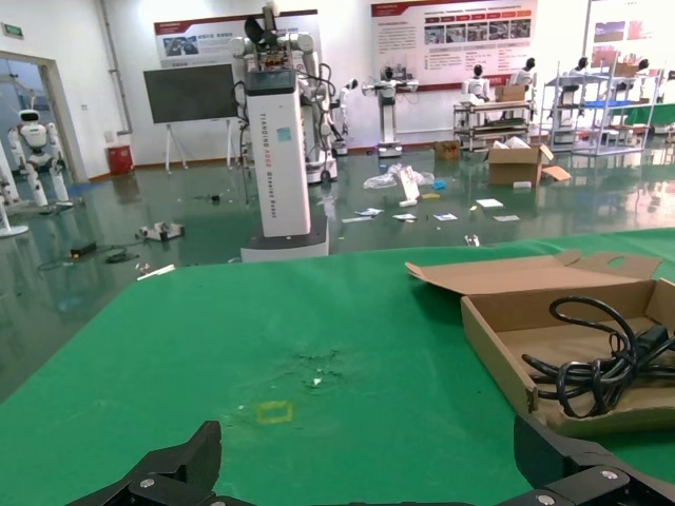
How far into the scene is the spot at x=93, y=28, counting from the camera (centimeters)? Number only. 579.2
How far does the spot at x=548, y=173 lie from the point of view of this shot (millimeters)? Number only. 4334
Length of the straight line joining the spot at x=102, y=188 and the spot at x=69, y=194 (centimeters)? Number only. 48.4
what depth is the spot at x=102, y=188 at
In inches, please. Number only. 223.4
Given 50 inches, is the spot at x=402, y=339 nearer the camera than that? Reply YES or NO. YES
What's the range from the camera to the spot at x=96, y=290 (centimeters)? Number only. 271.0
